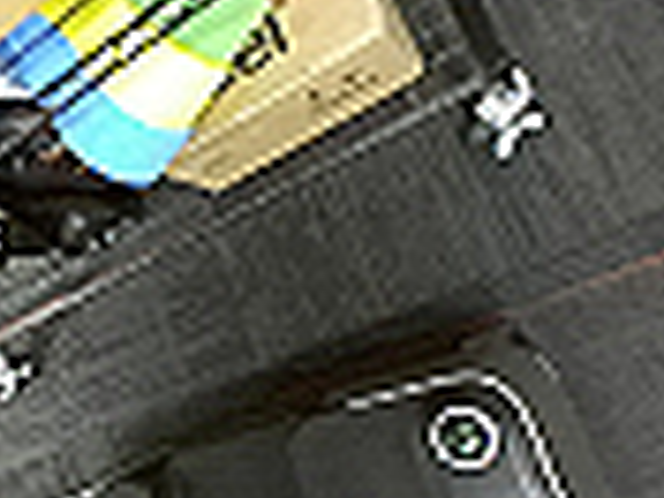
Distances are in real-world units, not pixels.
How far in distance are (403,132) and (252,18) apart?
15.47 inches

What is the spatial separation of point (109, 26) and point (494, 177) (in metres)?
0.551

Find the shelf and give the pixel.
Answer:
(305,154)

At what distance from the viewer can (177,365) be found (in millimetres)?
1039

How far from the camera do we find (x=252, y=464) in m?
0.734

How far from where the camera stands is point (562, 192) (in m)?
0.873

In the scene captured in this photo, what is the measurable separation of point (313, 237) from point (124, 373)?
0.405m

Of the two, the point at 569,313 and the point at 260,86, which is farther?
the point at 569,313

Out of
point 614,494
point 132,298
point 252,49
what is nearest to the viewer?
point 252,49

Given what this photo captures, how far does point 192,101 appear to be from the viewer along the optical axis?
0.577 meters

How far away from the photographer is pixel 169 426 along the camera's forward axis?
1036 millimetres

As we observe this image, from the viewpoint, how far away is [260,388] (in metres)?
0.989

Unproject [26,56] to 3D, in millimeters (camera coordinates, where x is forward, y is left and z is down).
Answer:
(525, 254, -162)

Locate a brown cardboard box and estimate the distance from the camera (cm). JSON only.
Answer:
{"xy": [305, 41], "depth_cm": 60.6}

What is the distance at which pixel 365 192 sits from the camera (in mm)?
959

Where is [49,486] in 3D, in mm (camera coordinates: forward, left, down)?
(1110, 510, 431)

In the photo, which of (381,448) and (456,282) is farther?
(456,282)

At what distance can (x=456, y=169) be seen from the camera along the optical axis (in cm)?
91.9

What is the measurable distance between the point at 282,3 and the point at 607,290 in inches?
20.30
